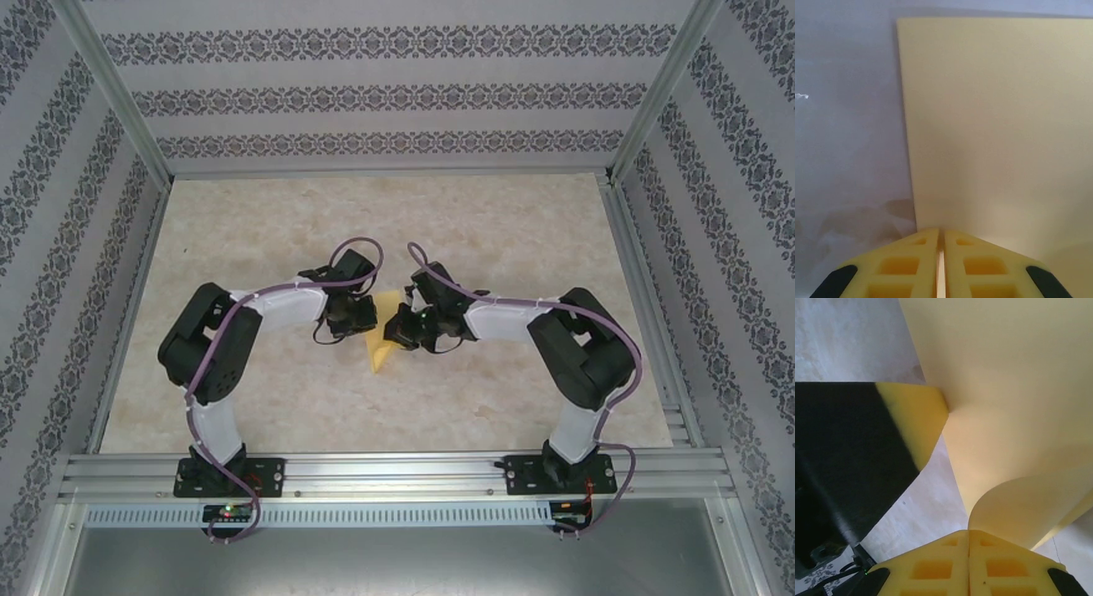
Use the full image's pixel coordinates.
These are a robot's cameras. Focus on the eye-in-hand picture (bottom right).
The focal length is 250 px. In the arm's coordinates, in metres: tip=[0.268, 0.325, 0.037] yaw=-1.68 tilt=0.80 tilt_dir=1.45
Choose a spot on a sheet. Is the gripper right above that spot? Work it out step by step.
Sheet: at (1043, 391)
Spot straight below the gripper: (1009, 512)
Gap right in the picture: about 0.009 m
Gap up in the picture: about 0.055 m
Picture right, in the arm's axes = (cos(yaw), sin(yaw)) = (cos(-1.68), sin(-1.68)) = (-0.109, -0.994)
Picture up, in the arm's axes = (-sin(yaw), cos(yaw)) = (0.994, -0.109)
Move = gap right * picture right + gap up * picture up = 0.009 * (-0.109, -0.994) + 0.055 * (0.994, -0.109) = (0.054, -0.015) m
New position = tip + move = (0.268, 0.325) + (0.054, -0.015) = (0.322, 0.310) m
Distance to move = sqrt(0.054^2 + (-0.015)^2) = 0.056 m
Lined up (within 0.02 m)? 0.056 >= 0.02, so no
